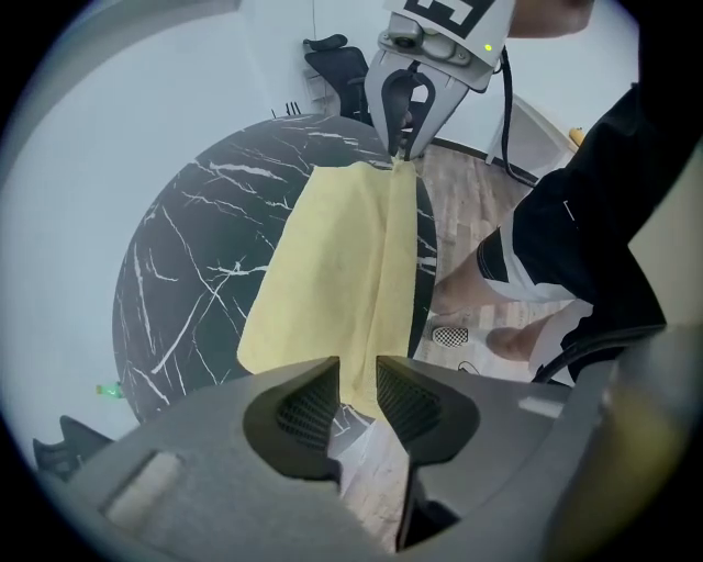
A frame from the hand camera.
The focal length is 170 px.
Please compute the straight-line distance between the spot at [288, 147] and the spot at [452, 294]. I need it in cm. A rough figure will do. Approximately 53 cm
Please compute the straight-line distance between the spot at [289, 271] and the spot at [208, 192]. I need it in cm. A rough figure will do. Approximately 28 cm
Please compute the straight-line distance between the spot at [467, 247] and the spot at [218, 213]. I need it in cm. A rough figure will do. Approximately 117 cm
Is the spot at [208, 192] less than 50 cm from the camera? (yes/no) Yes
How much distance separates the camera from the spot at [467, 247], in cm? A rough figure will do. Approximately 91 cm
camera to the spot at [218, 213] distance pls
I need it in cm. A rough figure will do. Approximately 22 cm
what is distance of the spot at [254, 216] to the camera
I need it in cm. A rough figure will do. Approximately 20 cm
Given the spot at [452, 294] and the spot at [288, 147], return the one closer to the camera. The spot at [288, 147]
